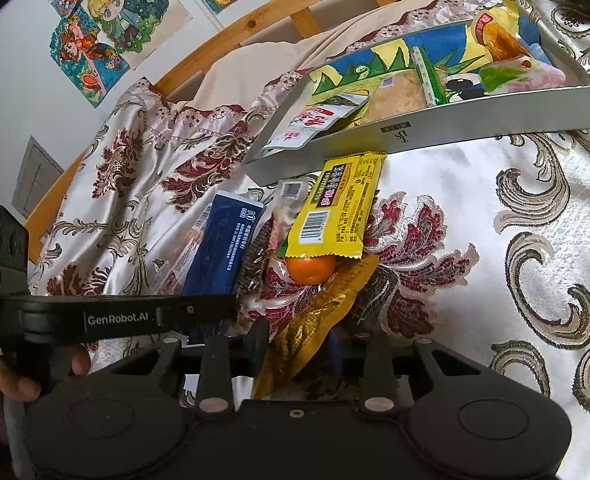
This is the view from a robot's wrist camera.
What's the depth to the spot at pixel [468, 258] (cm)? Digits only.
13.9
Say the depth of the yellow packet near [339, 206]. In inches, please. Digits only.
7.2
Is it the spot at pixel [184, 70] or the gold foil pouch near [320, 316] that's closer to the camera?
gold foil pouch near [320, 316]
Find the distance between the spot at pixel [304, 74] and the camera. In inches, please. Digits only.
16.2
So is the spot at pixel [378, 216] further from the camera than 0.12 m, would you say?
Yes.
